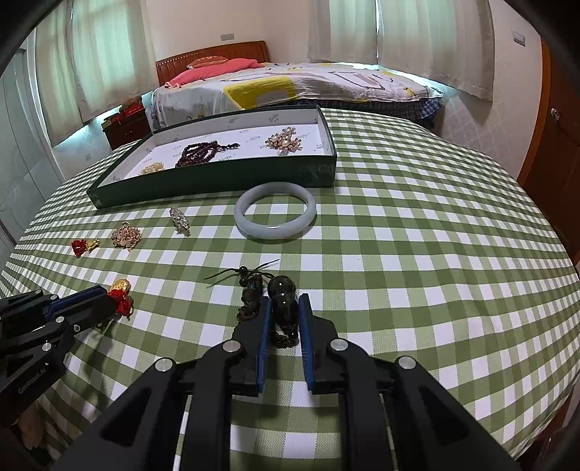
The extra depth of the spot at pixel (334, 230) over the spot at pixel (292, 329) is 0.05 meters.
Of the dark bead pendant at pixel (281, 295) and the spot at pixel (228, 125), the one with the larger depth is the spot at pixel (228, 125).
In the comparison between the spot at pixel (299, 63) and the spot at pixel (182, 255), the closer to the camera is the spot at pixel (182, 255).
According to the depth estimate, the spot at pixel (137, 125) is 1.52 meters from the camera.
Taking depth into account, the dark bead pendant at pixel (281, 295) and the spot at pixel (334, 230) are 0.07 meters apart.
